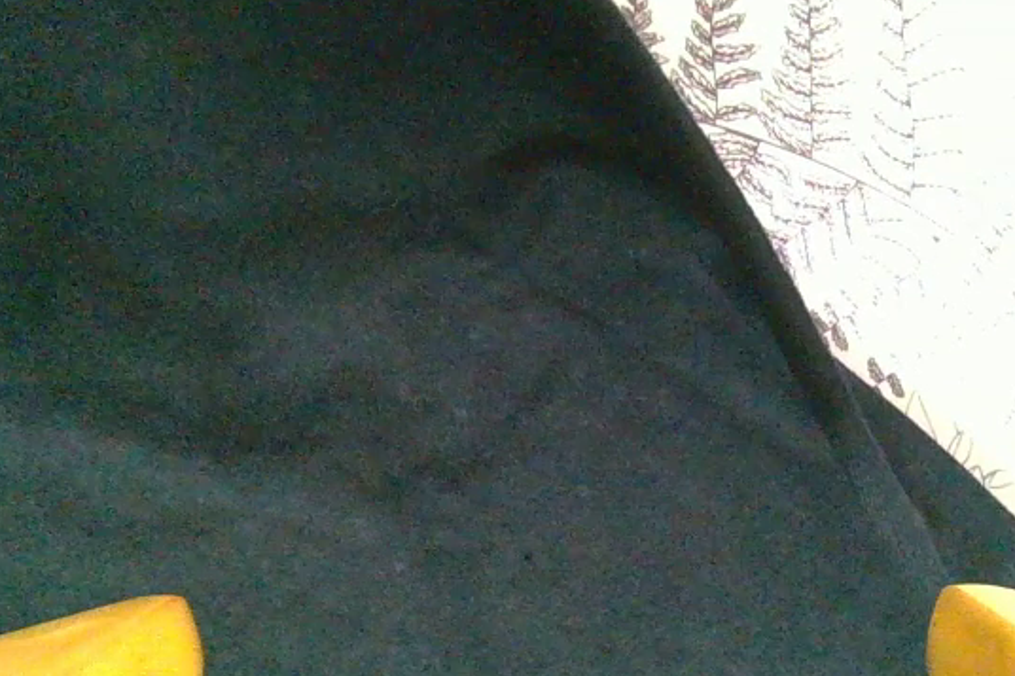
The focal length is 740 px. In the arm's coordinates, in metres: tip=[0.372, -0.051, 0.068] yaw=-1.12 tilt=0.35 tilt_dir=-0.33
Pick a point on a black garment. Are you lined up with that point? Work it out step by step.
Black garment: at (379, 334)
Spot straight below the gripper: (492, 479)
Gap right in the image ≈ -0.020 m
Gap up in the image ≈ 0.031 m
Image right, in the arm's axes = (cos(yaw), sin(yaw)) = (cos(-1.12), sin(-1.12)) = (0.436, -0.900)
Image up, in the arm's axes = (-sin(yaw), cos(yaw)) = (0.900, 0.436)
Move = gap right × image right + gap up × image up = -0.020 × (0.436, -0.900) + 0.031 × (0.900, 0.436) = (0.019, 0.032) m
New position = tip + move = (0.372, -0.051) + (0.019, 0.032) = (0.391, -0.019) m
Length of the move = √(0.019² + 0.032²) = 0.037 m
Lined up (within 0.02 m)? 0.037 ≥ 0.02, so no
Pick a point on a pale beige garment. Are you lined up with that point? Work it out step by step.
Pale beige garment: at (909, 74)
Spot straight below the gripper: (492, 479)
Gap right in the image ≈ 0.085 m
Gap up in the image ≈ 0.077 m
Image right, in the arm's axes = (cos(yaw), sin(yaw)) = (cos(-1.12), sin(-1.12)) = (0.436, -0.900)
Image up, in the arm's axes = (-sin(yaw), cos(yaw)) = (0.900, 0.436)
Move = gap right × image right + gap up × image up = 0.085 × (0.436, -0.900) + 0.077 × (0.900, 0.436) = (0.106, -0.043) m
New position = tip + move = (0.372, -0.051) + (0.106, -0.043) = (0.478, -0.094) m
Length of the move = √(0.106² + (-0.043)²) = 0.114 m
Lined up (within 0.02 m)? 0.114 ≥ 0.02, so no
